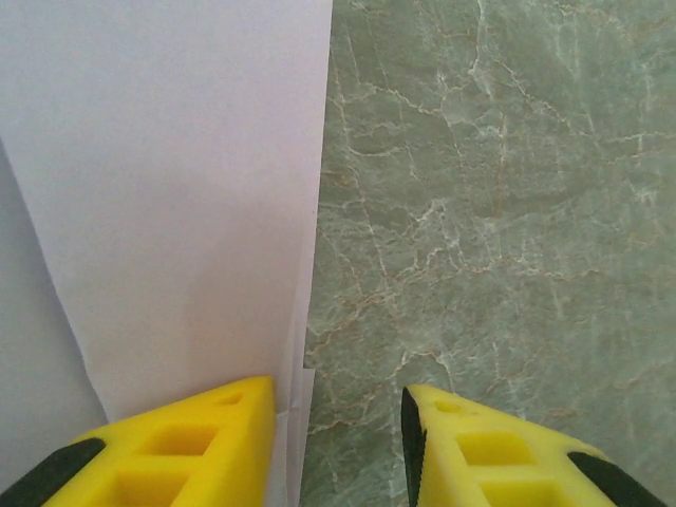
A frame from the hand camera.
Query: Which way to the paper near 163,124 from the tool tip, left or right?
Result: left
Query: Moving forward 10 millimeters along where it's aimed, does the hand stay short of the paper near 163,124?
Result: yes
Query: What's the image-vertical offset of the paper near 163,124 from the gripper's line in the wrist camera in mm? A rough figure will do.
Result: up 59 millimeters
